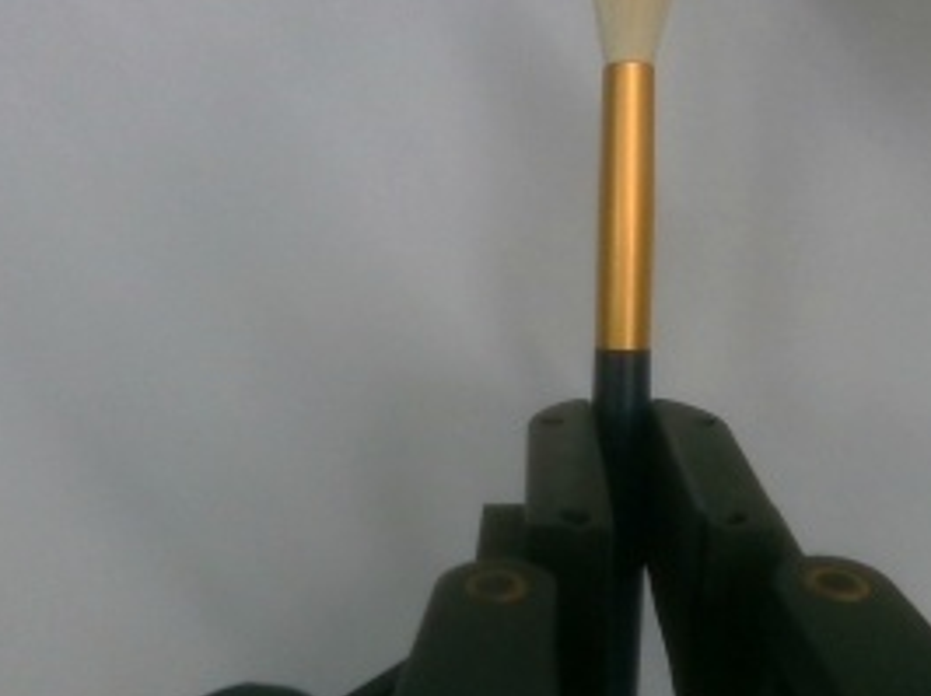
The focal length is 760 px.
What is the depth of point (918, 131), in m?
0.141
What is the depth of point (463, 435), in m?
0.146
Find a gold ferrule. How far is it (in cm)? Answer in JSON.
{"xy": [624, 253], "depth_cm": 8.7}
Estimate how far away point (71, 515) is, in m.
0.148
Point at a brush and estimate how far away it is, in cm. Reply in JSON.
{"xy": [617, 368], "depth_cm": 8.9}
